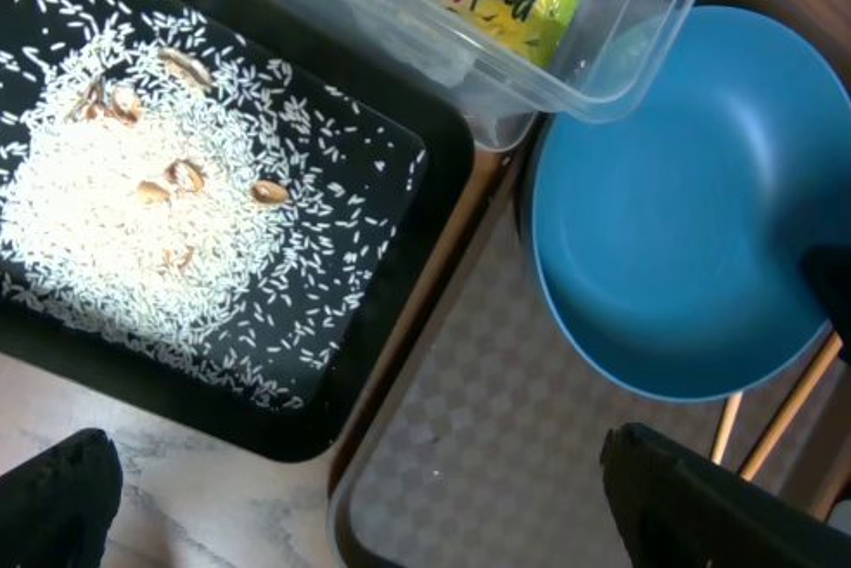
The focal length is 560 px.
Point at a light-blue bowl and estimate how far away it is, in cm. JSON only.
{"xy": [685, 196], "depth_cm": 33.6}
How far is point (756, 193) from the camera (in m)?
0.341
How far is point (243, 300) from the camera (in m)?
0.292
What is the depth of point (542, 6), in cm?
26.0
